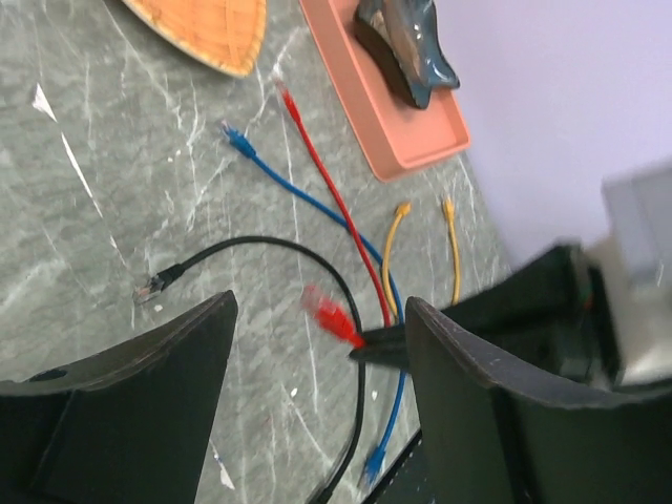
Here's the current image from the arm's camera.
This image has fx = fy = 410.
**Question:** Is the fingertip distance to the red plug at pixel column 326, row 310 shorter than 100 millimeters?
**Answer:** yes

